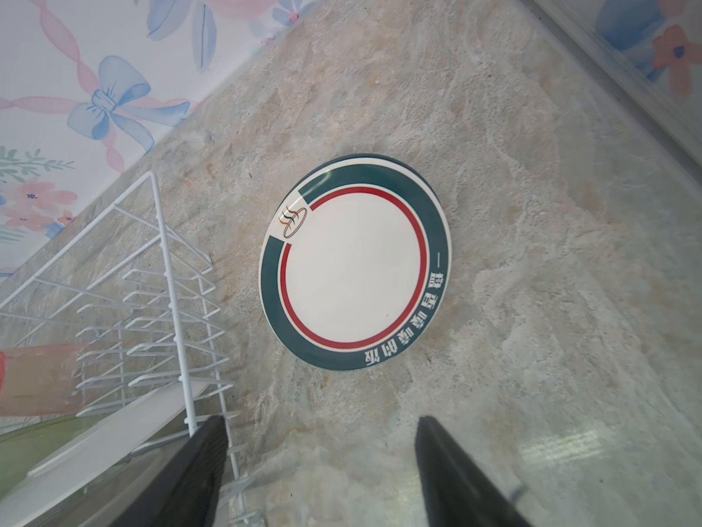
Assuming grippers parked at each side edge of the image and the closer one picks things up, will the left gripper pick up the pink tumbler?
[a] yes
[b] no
[a] yes
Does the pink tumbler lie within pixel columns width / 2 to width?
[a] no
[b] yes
[a] no
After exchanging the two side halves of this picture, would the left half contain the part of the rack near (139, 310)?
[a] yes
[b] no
[b] no
